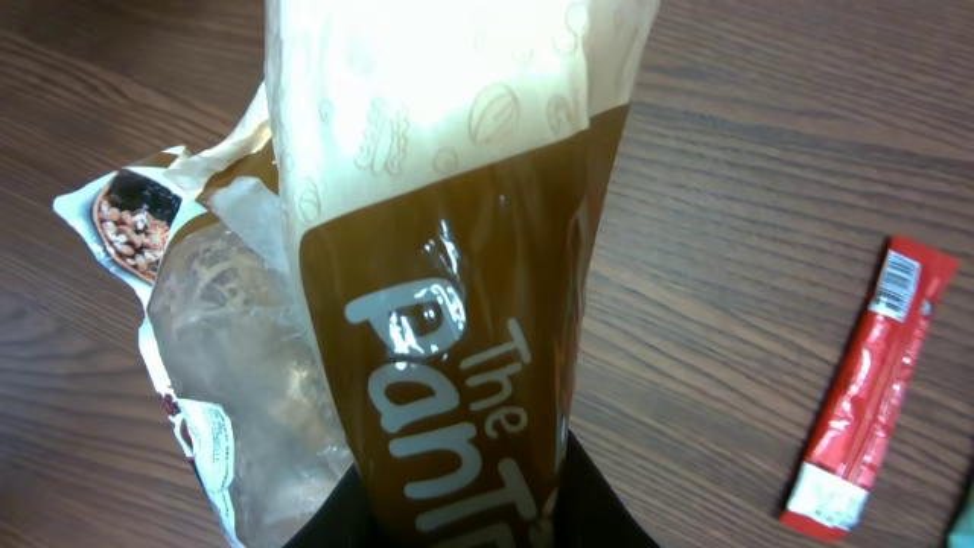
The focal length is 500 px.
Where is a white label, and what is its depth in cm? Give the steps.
Position in the image: (827, 500)
Endpoints: (795, 485), (860, 512)
Span in pixels = sqrt((860 - 795)**2 + (512 - 485)**2) = 70 px
True span ~ 3.3 cm
Distance from the camera = focal length * true span / span in pixels = 500 * 3.3 / 70 = 23.6 cm
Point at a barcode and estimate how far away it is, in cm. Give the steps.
Position in the image: (891, 303)
Endpoints: (886, 315), (906, 258)
Span in pixels = sqrt((906 - 886)**2 + (315 - 258)**2) = 60 px
True span ~ 3.2 cm
Distance from the camera = focal length * true span / span in pixels = 500 * 3.2 / 60 = 26.7 cm
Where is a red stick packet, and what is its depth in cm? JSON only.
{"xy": [860, 411], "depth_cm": 24.2}
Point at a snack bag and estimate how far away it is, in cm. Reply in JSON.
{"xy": [461, 329], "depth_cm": 5.7}
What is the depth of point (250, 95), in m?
0.305
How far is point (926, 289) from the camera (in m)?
0.248
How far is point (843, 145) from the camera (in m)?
0.260
